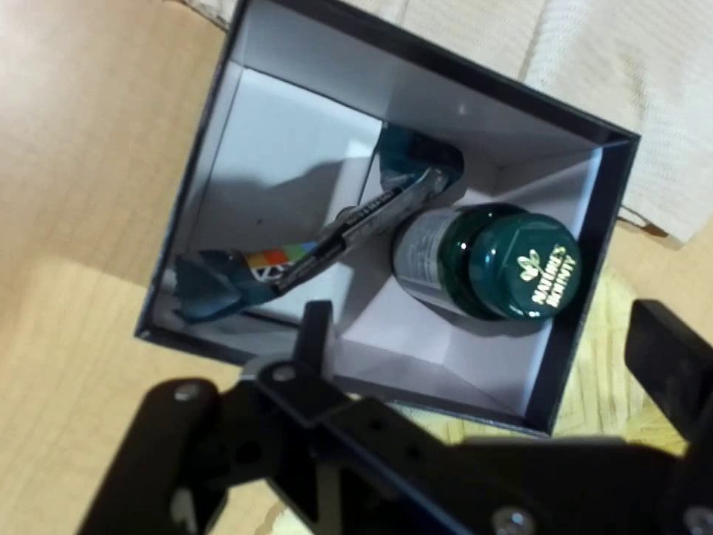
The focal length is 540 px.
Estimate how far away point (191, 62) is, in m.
0.259
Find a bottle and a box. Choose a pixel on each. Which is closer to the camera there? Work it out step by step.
Bottle: pixel (486, 257), depth ≈ 19.6 cm
Box: pixel (324, 73), depth ≈ 23.5 cm
Depths: 19.6 < 23.5
Answer: bottle
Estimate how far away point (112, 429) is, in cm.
26.4
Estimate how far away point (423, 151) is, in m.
0.276
